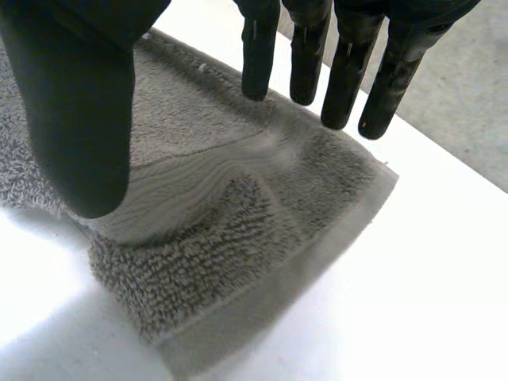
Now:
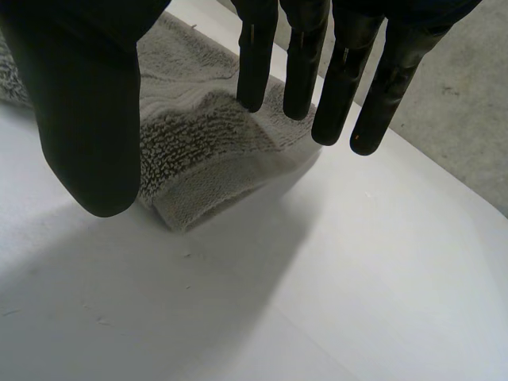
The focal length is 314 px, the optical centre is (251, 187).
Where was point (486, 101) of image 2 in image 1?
out of view
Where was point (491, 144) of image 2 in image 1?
out of view
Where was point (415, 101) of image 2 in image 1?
[483, 124]
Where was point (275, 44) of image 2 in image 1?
[322, 62]
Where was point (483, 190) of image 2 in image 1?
out of view
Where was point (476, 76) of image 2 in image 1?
out of view
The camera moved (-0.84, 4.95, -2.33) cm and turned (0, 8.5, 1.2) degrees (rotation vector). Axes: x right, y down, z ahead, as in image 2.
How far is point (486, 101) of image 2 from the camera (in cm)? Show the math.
Match in image 1: out of view, so can't triangulate
Estimated depth: about 52.2 cm
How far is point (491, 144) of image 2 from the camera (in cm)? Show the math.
Match in image 1: out of view, so can't triangulate
Estimated depth: about 54.1 cm
